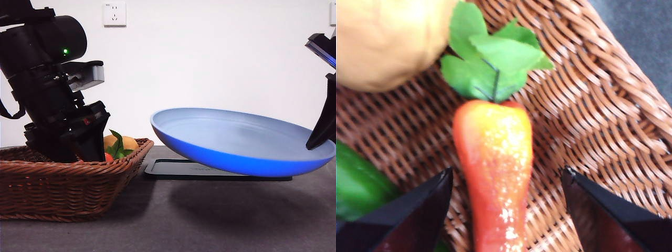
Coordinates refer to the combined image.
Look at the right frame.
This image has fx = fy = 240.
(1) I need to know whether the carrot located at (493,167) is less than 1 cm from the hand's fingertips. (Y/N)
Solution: N
